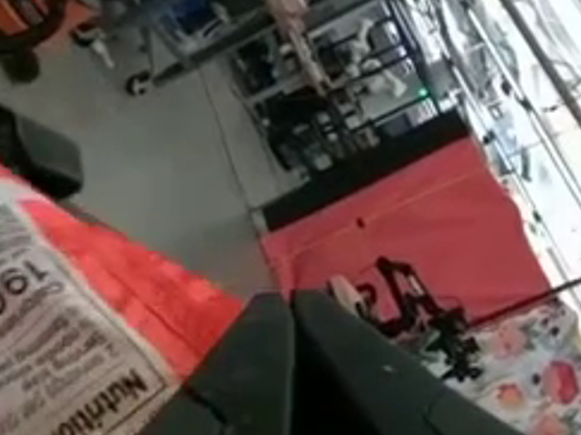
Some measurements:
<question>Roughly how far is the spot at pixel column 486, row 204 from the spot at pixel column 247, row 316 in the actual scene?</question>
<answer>About 14.3 ft.</answer>
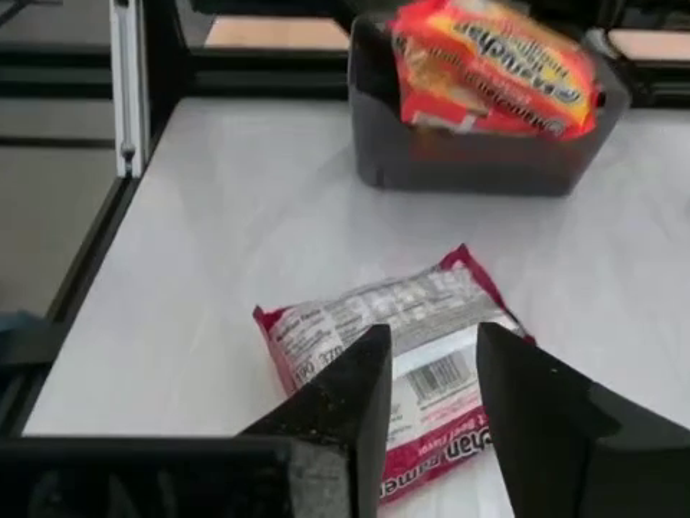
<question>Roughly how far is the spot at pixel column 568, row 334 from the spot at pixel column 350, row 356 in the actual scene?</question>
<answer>About 0.8 ft.</answer>
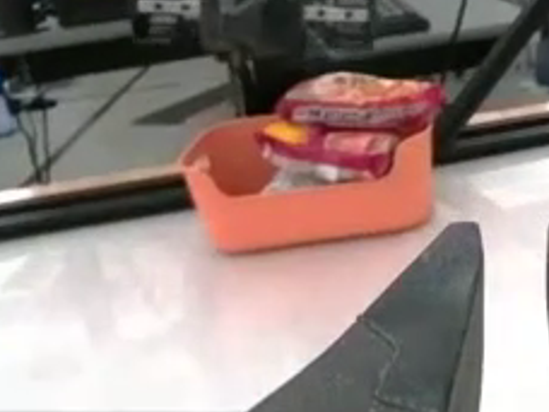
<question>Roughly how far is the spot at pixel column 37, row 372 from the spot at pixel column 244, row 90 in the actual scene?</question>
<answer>About 1.0 ft.</answer>
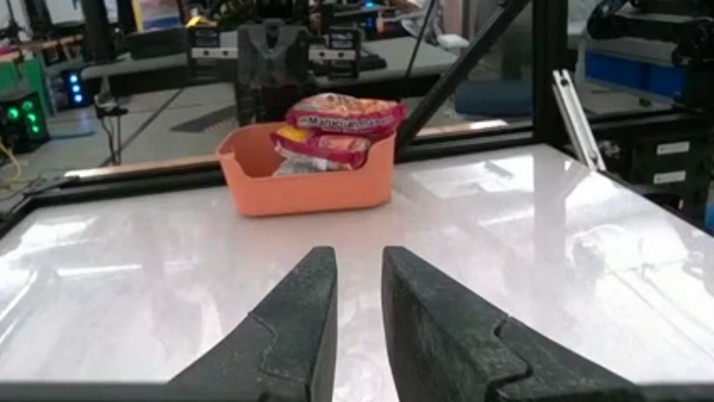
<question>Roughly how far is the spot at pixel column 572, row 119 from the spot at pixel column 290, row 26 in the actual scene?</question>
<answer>About 1.3 ft.</answer>
